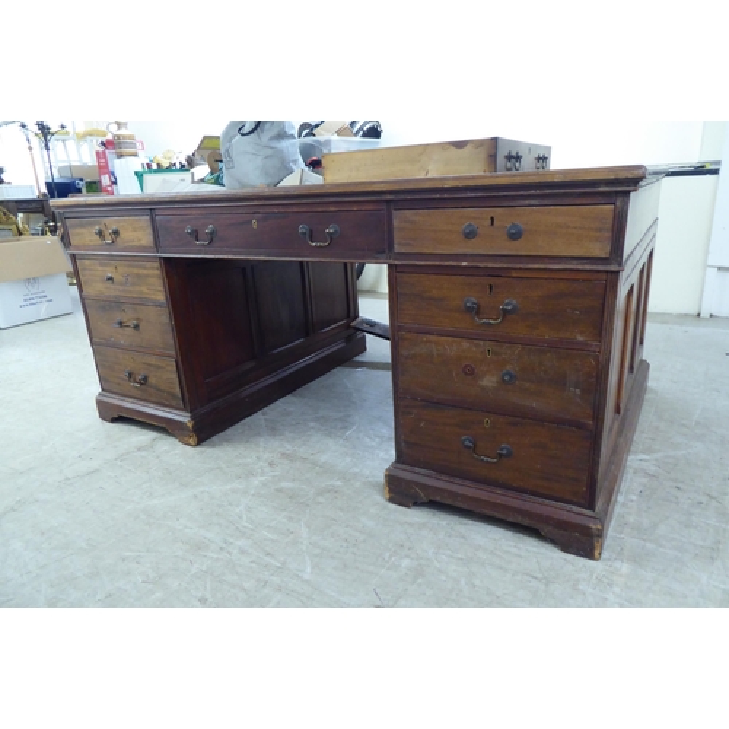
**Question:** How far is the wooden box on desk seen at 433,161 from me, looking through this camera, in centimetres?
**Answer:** Roughly 191 centimetres from the viewpoint.

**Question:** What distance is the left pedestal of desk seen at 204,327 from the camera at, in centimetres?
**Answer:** Around 260 centimetres.

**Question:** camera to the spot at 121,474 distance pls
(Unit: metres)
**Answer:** The camera is 2.42 metres from the spot at 121,474.

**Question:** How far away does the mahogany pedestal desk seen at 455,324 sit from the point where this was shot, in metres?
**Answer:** It's roughly 1.93 metres from the lens.

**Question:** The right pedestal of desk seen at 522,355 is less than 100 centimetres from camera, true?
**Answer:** No.

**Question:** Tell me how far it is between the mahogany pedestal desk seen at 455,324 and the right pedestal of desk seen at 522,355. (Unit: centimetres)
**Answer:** They're about 19 centimetres apart.

